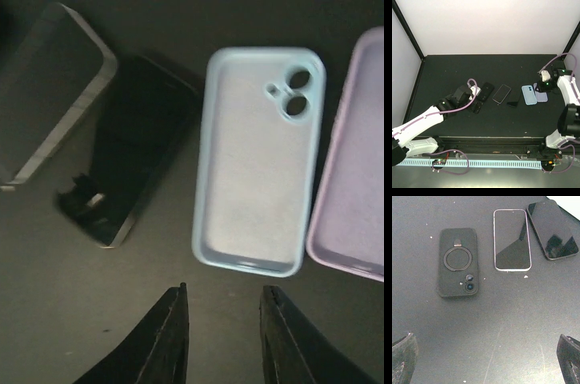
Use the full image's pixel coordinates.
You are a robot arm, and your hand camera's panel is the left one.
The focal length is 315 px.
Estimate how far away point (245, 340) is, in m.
0.237
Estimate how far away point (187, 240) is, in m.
0.243
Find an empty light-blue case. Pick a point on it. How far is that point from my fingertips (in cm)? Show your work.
Where the fingertips would meet: pixel (224, 302), depth ~ 9.6 cm
Empty light-blue case: pixel (259, 184), depth ~ 22.2 cm
Forward = object depth - fingertip depth = 22.2 - 9.6 = 12.6 cm
Right of the fingertips ~ 2.9 cm
Down from the fingertips ~ -3.9 cm
Distance = sqrt(forward**2 + right**2 + down**2) = sqrt(12.6**2 + 2.9**2 + (-3.9)**2) = 13.5 cm
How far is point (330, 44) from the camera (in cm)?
20.5
